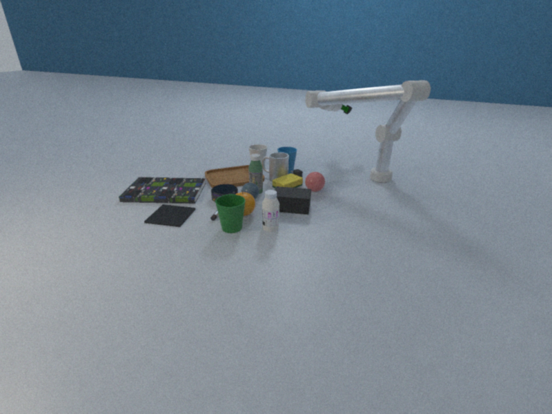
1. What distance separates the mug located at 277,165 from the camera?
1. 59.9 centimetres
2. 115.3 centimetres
2.
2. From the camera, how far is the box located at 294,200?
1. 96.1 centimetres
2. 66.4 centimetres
1.
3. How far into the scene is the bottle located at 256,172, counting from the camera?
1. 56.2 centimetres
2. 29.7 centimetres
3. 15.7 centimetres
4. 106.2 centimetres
4.
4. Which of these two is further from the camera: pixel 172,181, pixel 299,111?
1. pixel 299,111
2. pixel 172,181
1.
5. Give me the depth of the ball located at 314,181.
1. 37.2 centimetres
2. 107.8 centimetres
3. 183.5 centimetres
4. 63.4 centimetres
2.
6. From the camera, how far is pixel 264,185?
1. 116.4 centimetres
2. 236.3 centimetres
1.
